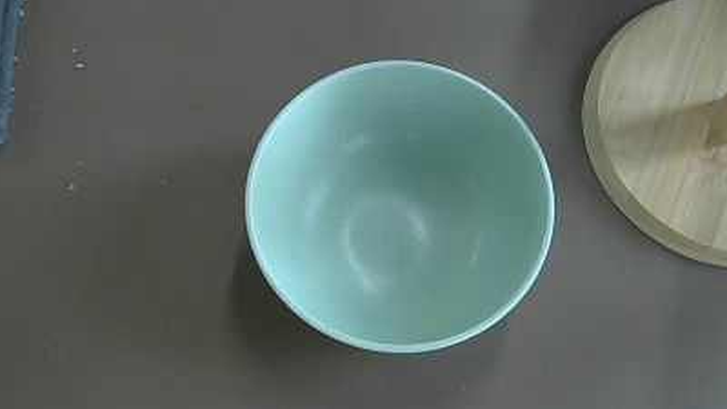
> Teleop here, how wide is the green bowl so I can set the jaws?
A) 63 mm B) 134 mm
B
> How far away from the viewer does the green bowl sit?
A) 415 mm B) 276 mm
A
